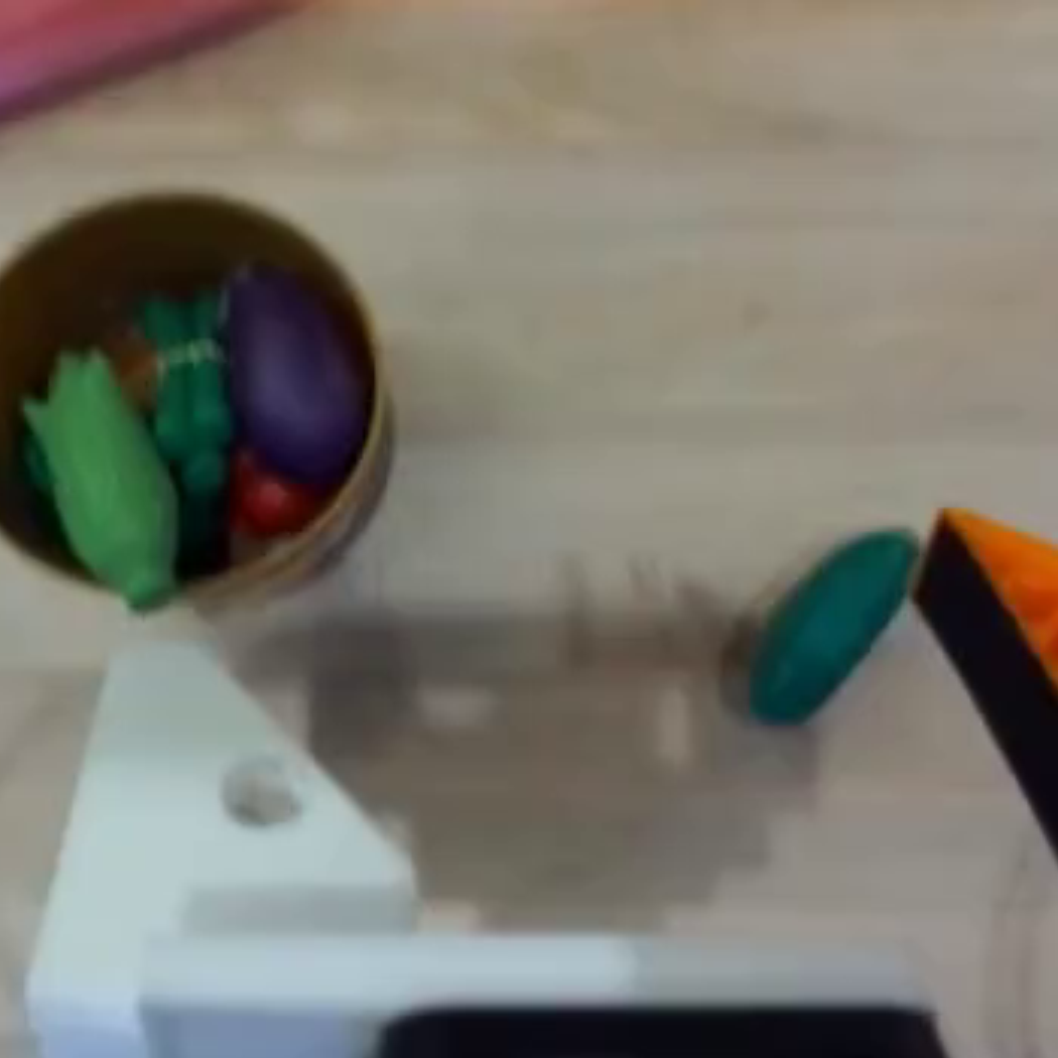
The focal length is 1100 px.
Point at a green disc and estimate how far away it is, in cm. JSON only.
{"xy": [838, 609], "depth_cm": 40.9}
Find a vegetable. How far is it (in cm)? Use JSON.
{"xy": [300, 391], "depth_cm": 36.8}
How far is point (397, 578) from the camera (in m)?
0.448
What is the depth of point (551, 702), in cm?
43.2
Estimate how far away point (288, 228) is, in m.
0.365
